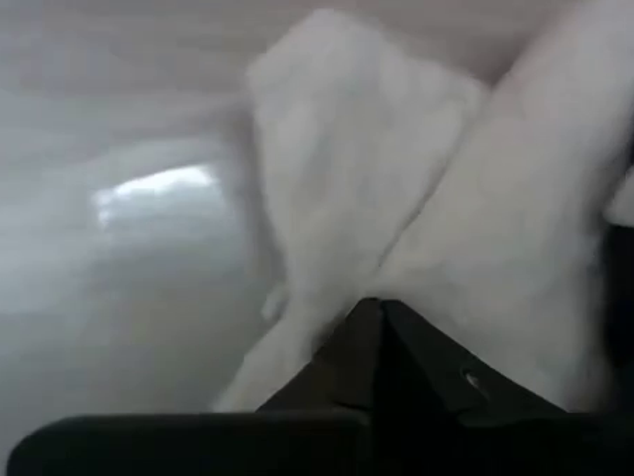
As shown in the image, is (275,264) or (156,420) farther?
(275,264)

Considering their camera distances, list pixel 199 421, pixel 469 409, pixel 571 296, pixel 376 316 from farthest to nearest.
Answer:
pixel 571 296 → pixel 376 316 → pixel 469 409 → pixel 199 421

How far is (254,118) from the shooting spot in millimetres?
106

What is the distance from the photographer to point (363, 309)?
0.321 feet

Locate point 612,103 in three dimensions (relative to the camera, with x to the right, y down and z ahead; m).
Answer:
(0.092, -0.042, 0.137)

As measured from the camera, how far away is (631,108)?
0.139 meters

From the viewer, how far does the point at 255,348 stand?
9.9 centimetres

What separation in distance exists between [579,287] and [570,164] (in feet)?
0.120

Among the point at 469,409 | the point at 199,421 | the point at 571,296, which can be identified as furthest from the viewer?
the point at 571,296

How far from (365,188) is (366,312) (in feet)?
0.103

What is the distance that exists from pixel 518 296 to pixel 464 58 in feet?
0.234

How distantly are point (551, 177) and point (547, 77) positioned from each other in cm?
2.9

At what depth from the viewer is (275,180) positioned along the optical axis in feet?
0.337

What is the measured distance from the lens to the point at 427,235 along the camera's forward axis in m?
0.114

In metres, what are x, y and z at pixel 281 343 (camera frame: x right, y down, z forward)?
(-0.008, 0.023, 0.100)

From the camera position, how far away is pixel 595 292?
133 mm

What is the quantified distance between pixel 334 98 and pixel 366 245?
0.036m

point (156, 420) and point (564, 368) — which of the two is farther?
point (564, 368)

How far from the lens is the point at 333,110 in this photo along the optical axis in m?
0.109

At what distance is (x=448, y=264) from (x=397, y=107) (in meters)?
0.042

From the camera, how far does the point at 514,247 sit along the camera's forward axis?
0.123 meters

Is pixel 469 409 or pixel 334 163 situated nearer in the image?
pixel 469 409

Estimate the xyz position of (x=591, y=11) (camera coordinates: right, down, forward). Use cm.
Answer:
(8.6, -7.1, 13.8)
